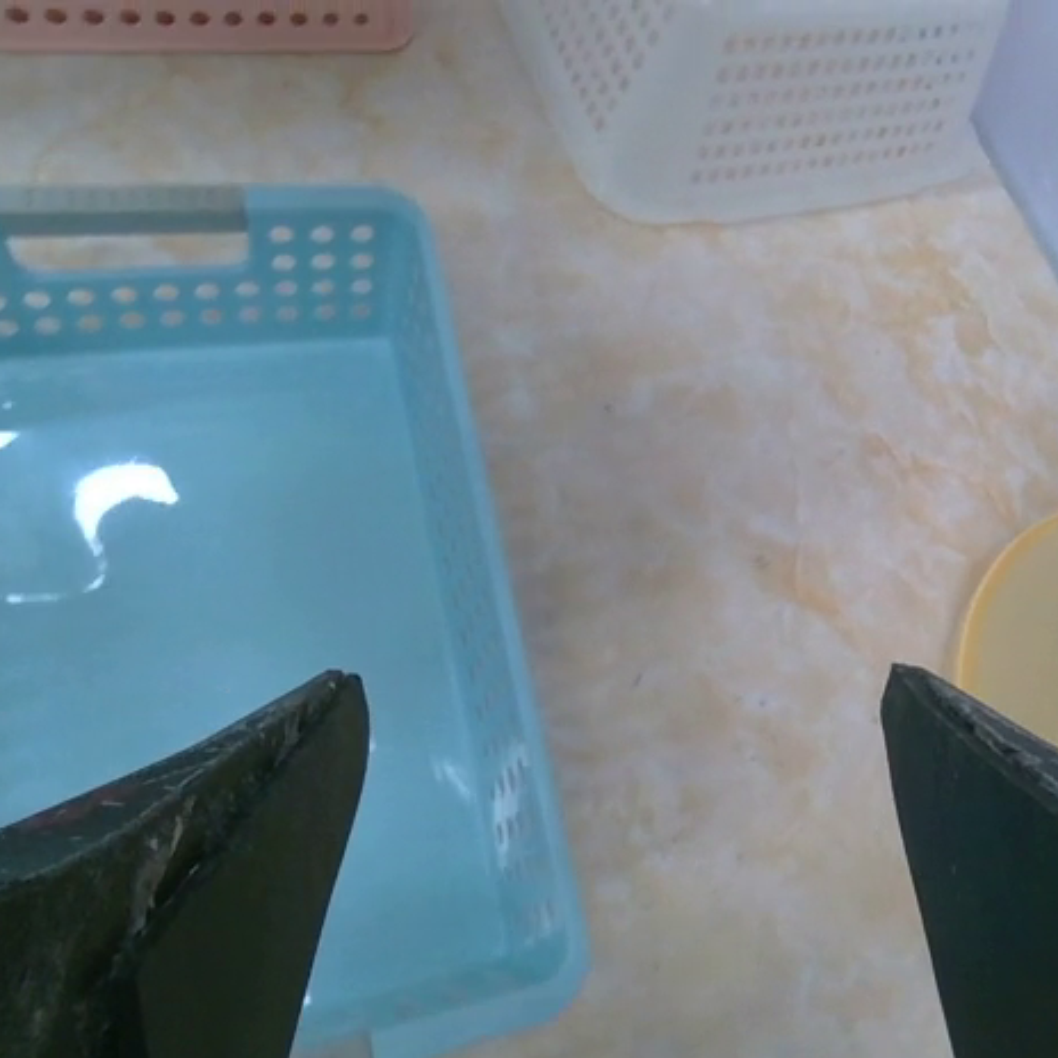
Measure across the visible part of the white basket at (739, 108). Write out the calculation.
Actual span ≈ 23.6 cm
Edge pixels: (550, 111), (970, 111)
Apparent span = 970 − 550 = 420 px
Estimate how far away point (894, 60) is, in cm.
49.9
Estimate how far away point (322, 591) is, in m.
0.393
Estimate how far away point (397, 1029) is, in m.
0.273
